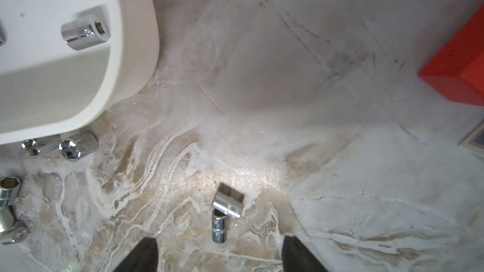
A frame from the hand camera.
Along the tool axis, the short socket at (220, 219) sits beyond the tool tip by 56 millimetres.
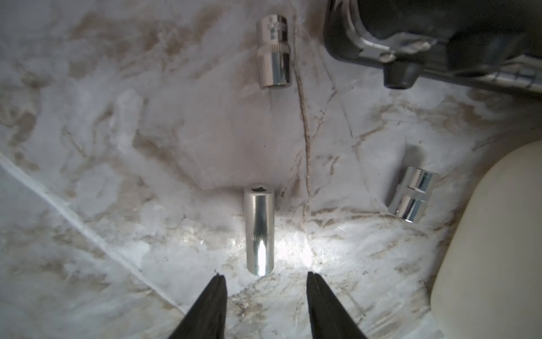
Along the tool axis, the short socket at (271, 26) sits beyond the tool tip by 37 millimetres.
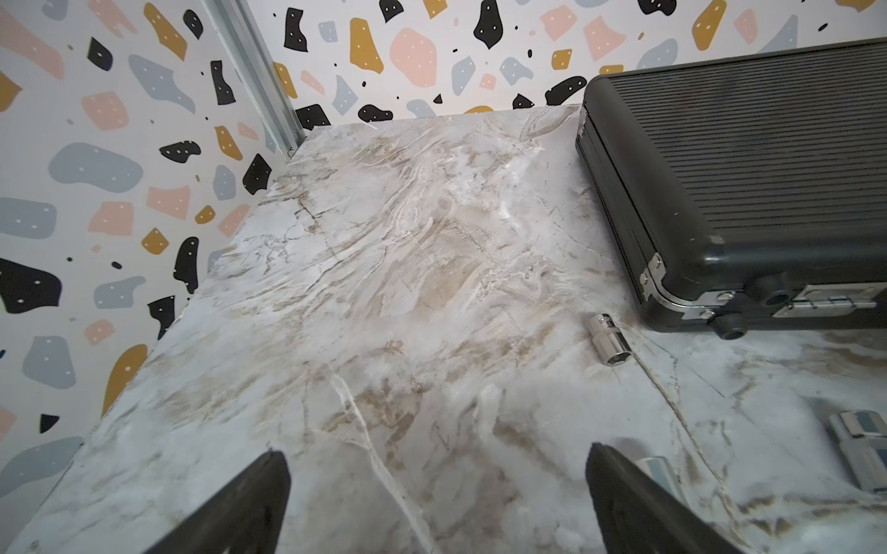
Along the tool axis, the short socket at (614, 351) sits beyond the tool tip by 75 millimetres.
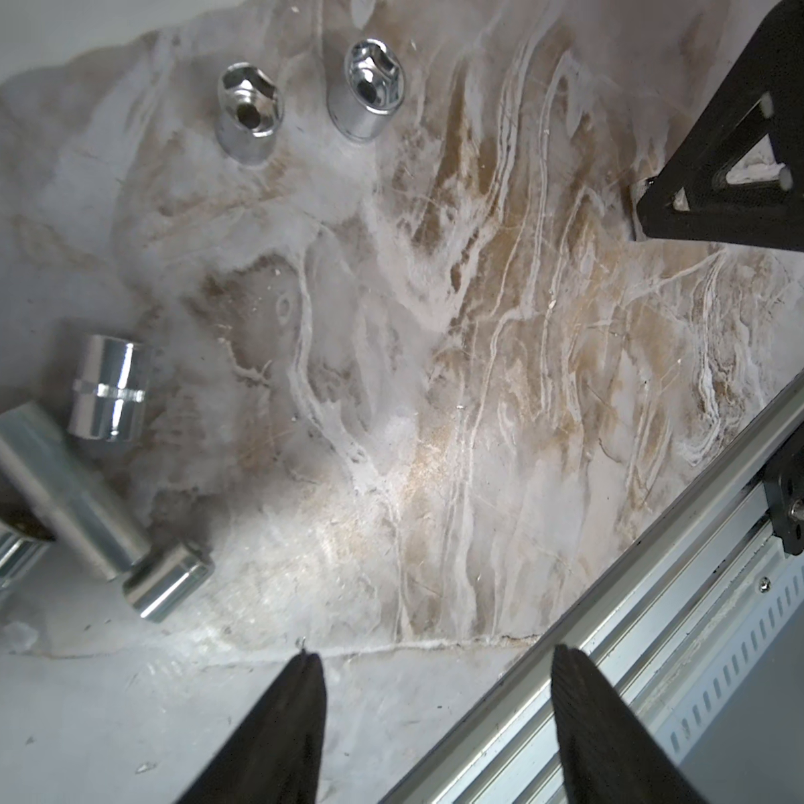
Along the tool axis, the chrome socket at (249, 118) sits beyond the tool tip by 87 millimetres.
